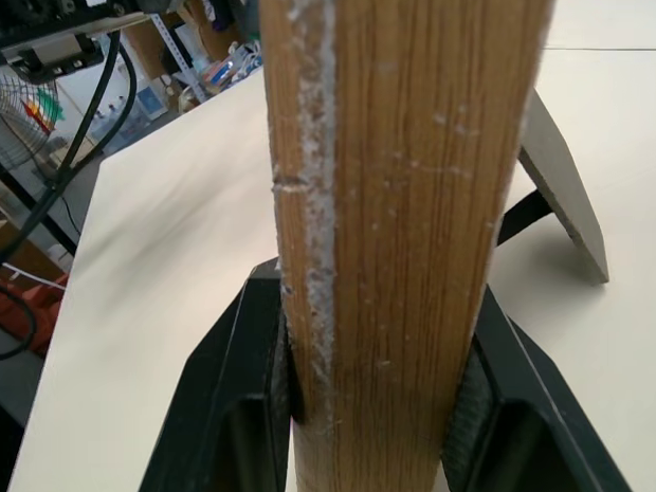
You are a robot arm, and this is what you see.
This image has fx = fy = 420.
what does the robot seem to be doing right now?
gripping a wooden piece
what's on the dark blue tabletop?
the tabletop isn't dark blue, it's a pale cream or white, and there's a grey panel propped up on it.
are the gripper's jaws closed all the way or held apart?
they're held apart, with the wooden piece between them.
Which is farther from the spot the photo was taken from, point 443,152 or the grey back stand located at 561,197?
the grey back stand located at 561,197
